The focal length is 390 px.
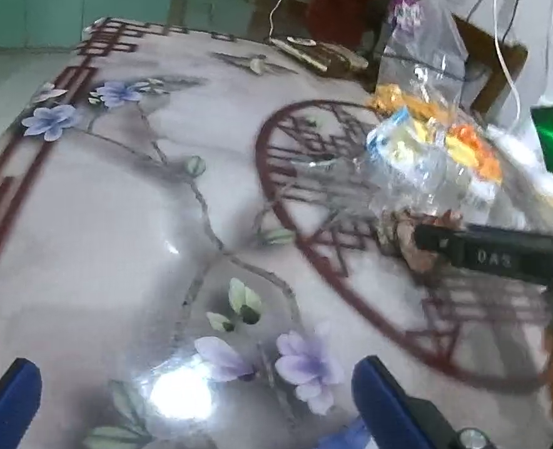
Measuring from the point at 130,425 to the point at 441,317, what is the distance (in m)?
0.23

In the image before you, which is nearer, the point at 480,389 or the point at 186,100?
the point at 480,389

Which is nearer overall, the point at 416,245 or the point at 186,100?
the point at 416,245

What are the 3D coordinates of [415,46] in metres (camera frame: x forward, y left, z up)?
(0.522, -0.223, 0.271)

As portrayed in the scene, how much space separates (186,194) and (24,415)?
0.22m

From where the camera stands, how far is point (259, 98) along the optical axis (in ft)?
1.48

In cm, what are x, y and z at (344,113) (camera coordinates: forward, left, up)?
(49.8, -9.5, 14.8)

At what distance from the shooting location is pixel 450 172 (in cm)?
34.4

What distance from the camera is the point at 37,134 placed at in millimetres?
289

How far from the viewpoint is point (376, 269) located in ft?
0.95

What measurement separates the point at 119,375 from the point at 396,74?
54.1 centimetres

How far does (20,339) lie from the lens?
16.3 centimetres

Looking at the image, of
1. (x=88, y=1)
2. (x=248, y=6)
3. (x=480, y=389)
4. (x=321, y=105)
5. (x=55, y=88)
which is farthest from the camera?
(x=88, y=1)

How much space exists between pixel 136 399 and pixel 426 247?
21.2cm

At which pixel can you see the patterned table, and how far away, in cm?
(89,260), 21.5 cm

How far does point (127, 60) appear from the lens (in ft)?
1.47

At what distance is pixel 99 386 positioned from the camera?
163 millimetres

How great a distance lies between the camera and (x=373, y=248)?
0.31 meters
